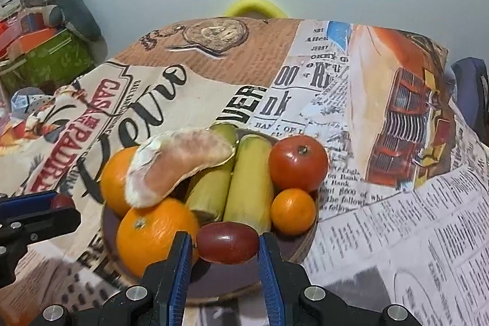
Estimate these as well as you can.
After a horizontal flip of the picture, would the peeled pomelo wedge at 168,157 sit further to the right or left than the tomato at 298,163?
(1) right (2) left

(1)

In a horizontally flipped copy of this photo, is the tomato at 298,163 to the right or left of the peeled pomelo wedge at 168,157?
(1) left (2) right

(1)

